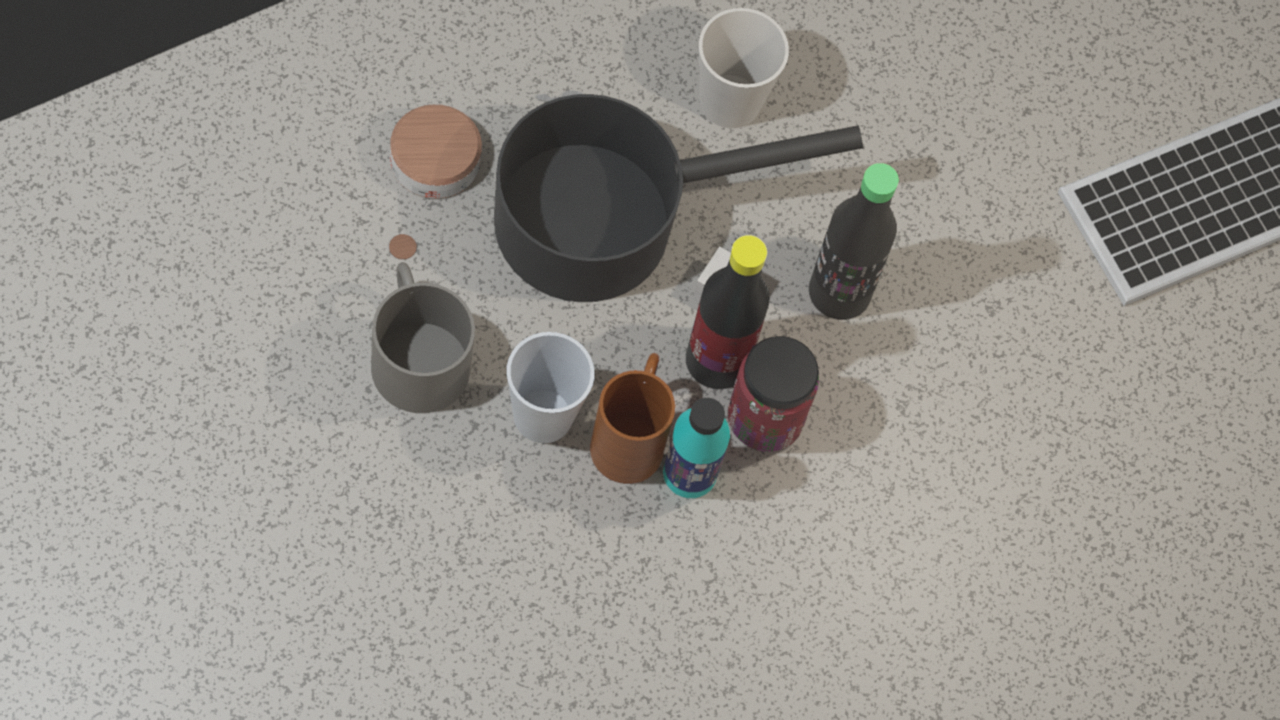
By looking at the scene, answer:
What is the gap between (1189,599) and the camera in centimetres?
278.2

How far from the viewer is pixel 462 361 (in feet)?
8.92

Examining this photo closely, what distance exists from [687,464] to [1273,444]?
1.853 ft

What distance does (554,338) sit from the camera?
2721 mm

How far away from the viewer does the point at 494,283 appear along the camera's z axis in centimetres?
284.3

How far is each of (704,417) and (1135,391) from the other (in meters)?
0.46

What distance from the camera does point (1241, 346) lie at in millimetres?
2890

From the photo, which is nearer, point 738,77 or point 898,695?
point 898,695

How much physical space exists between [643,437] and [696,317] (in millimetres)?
132

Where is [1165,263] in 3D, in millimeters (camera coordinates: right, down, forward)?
(495, -91, 2898)

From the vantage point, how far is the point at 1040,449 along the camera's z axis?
9.277 ft

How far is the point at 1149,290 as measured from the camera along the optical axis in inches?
113.76

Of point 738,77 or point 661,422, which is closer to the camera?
point 661,422

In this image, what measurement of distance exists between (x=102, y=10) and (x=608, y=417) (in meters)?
1.43

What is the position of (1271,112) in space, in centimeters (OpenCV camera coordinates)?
(61.1, -23.9, 297.5)

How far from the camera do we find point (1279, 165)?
116.36 inches
